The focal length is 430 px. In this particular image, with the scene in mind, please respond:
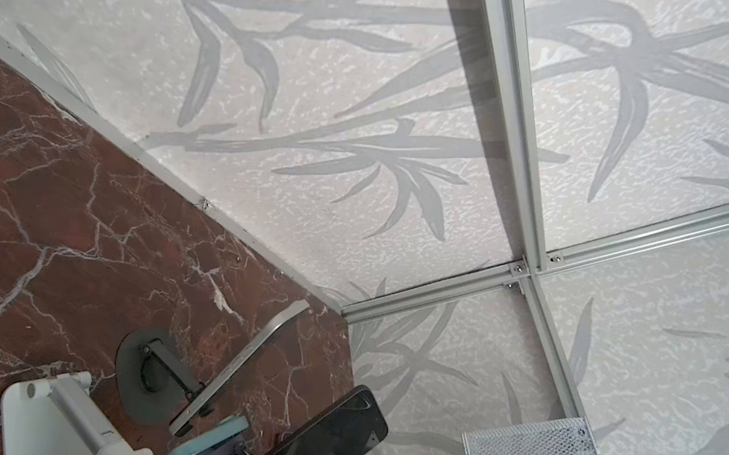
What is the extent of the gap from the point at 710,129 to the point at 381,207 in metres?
0.43

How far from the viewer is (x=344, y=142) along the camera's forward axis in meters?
0.55

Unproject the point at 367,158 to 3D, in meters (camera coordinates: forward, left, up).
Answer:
(0.589, 0.001, 0.084)

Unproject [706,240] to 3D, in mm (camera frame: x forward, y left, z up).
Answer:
(828, -558, -22)

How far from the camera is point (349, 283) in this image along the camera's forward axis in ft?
2.93

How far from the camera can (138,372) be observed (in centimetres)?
36.8

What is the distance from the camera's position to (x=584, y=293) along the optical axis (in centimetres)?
85.6

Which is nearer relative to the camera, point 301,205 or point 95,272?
point 95,272

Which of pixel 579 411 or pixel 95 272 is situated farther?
pixel 579 411

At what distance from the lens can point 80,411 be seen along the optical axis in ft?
0.86

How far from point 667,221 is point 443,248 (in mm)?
373

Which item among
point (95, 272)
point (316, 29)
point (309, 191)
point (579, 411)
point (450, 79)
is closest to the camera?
point (95, 272)

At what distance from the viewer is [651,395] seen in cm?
76.3

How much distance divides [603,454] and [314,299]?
1.687 feet

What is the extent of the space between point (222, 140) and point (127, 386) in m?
0.28

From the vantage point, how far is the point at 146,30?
38.0cm

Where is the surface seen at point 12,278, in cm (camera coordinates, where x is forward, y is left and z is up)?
(28.4, 26.0, -3.5)

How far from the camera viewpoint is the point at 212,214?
22.97 inches

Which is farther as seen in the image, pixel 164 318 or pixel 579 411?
pixel 579 411

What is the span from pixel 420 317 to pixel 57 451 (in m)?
0.74

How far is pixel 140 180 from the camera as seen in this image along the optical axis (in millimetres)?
441

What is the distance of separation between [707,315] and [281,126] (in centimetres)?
73.1

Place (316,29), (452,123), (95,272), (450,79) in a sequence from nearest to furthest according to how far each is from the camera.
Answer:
(95,272) < (316,29) < (450,79) < (452,123)
